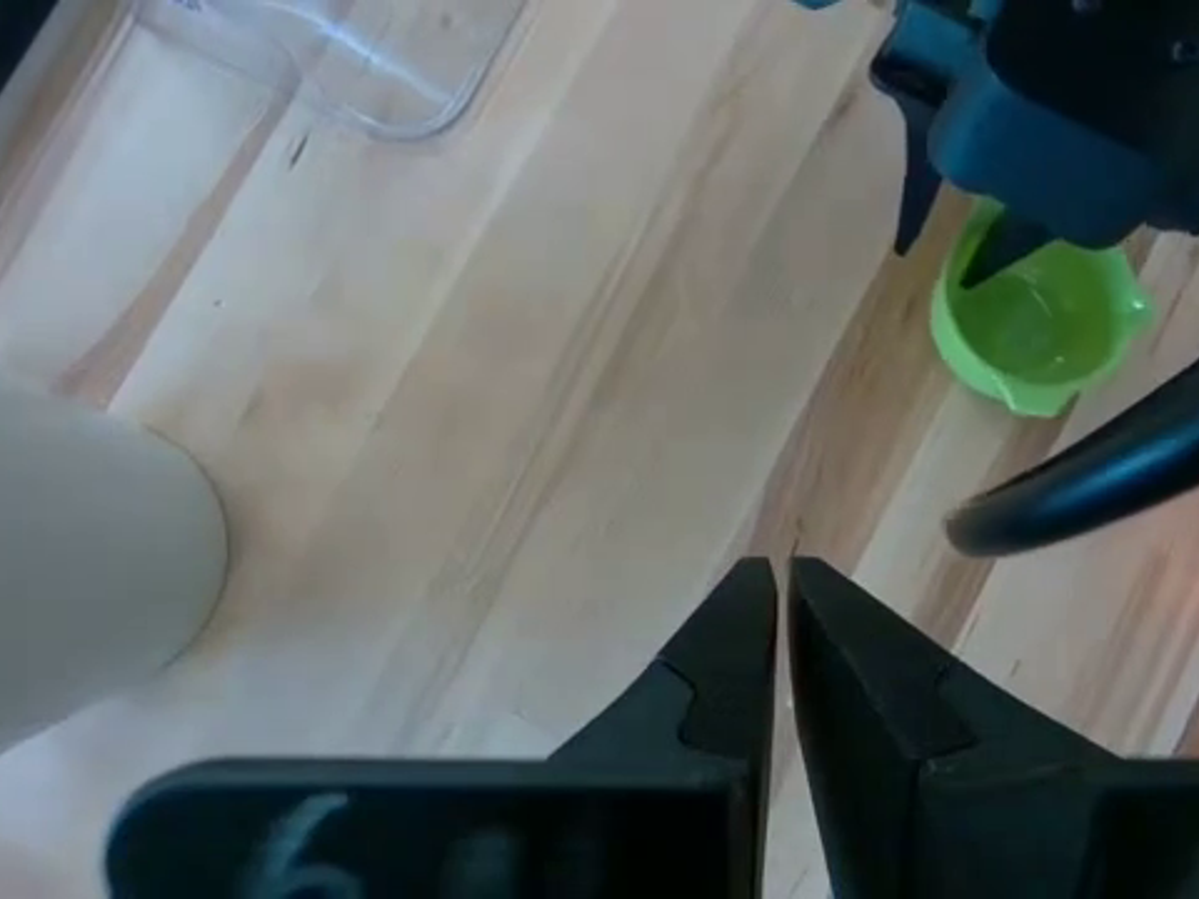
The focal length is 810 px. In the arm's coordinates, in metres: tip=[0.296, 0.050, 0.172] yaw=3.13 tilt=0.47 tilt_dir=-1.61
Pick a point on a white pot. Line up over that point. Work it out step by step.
White pot: at (33, 588)
Spot straight below the gripper: (737, 571)
Gap right in the image ≈ -0.166 m
Gap up in the image ≈ -0.001 m
Image right, in the arm's axes = (cos(yaw), sin(yaw)) = (cos(3.13), sin(3.13)) = (-1.000, 0.012)
Image up, in the arm's axes = (-sin(yaw), cos(yaw)) = (-0.012, -1.000)
Move = gap right × image right + gap up × image up = -0.166 × (-1.000, 0.012) + (-0.001) × (-0.012, -1.000) = (0.166, -0.001) m
Goal = tip + move = (0.296, 0.050) + (0.166, -0.001) = (0.462, 0.049) m
Distance to move = √(0.166² + (-0.001)²) = 0.166 m
Lined up to begin with (within 0.02 m)? 0.166 ≥ 0.02, so no
